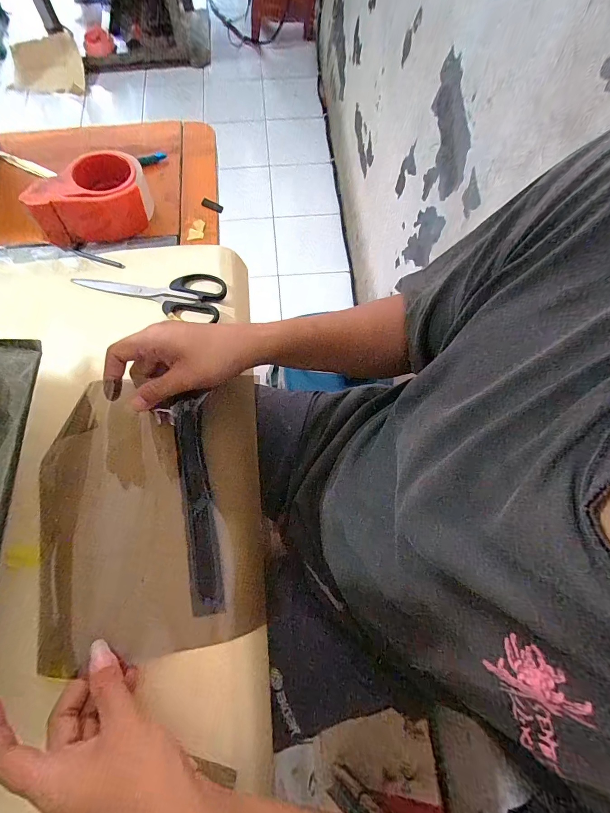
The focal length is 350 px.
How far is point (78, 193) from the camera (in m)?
0.408
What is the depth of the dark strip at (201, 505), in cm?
34.9
